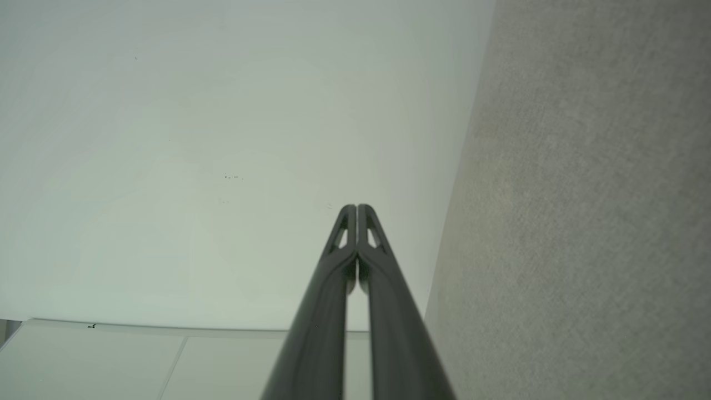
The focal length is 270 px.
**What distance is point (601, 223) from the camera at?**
Somewhere near 14.8 centimeters.

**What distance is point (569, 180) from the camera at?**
Somewhere near 17.1 centimeters.

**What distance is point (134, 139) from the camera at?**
Somewhere near 56.1 centimeters.

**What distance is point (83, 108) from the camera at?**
Somewhere near 53.4 centimeters.

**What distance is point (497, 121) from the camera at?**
Somewhere near 25.9 centimeters.

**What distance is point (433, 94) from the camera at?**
Somewhere near 52.7 centimeters.

